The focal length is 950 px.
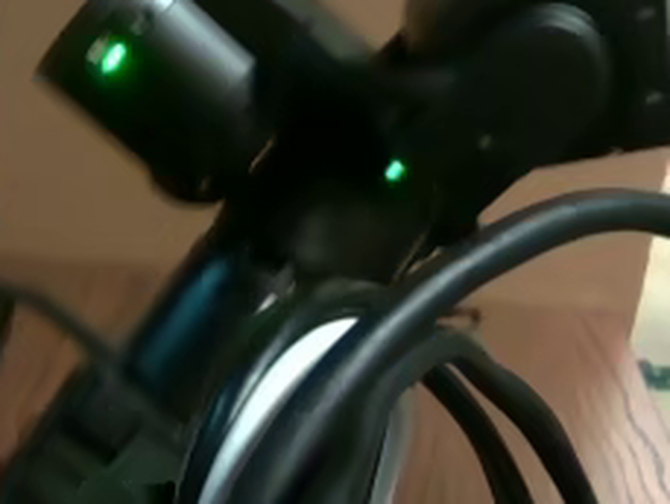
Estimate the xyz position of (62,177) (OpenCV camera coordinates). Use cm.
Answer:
(-27.3, -7.4, 92.2)

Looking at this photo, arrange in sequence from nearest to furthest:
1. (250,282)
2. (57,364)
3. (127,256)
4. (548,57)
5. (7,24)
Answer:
(548,57) → (250,282) → (57,364) → (7,24) → (127,256)

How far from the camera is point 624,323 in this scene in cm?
95.9

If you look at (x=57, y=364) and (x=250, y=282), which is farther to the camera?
(x=57, y=364)

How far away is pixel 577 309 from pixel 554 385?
0.152m

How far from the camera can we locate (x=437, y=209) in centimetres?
27.5

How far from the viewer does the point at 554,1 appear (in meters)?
0.250

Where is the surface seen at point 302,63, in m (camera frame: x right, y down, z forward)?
(-0.010, -0.053, 0.265)

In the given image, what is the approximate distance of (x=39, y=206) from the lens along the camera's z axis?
93.8 centimetres

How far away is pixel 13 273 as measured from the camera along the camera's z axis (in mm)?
927

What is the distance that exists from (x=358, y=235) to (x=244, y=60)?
60 mm

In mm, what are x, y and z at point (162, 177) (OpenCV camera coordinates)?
(-52, -22, 277)

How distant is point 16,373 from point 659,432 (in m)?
0.519

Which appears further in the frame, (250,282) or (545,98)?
(250,282)

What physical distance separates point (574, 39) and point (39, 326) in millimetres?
692

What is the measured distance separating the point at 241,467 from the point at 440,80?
18.7cm

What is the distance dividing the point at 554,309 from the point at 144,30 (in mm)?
768

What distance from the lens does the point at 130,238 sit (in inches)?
37.57

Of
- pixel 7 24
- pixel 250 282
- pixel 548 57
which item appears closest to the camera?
pixel 548 57

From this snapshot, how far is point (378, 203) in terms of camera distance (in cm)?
27.6

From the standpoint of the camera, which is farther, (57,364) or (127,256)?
(127,256)

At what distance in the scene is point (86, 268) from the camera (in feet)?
3.112

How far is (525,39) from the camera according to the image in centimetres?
24.6
